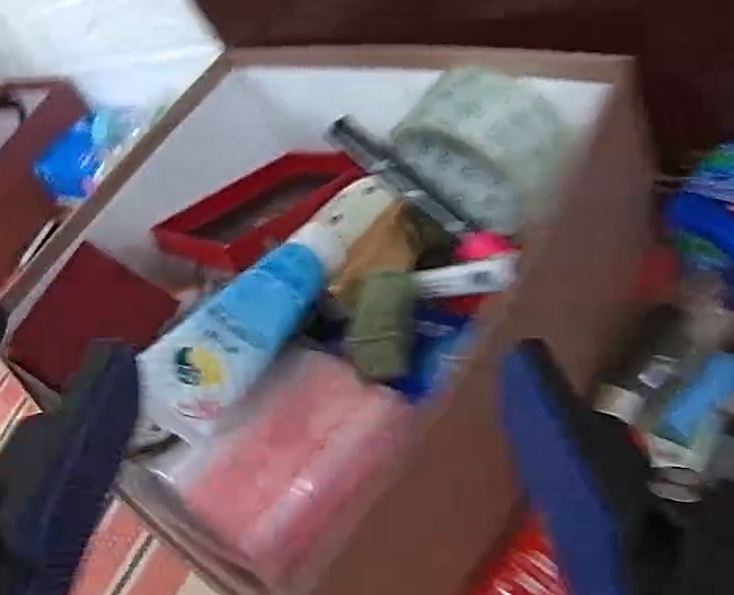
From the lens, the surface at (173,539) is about 23 cm away.
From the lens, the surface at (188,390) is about 27 cm away.
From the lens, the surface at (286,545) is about 25 cm away.
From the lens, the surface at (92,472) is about 9 cm away.
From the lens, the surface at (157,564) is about 37 cm away.
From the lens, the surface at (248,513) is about 26 cm away.
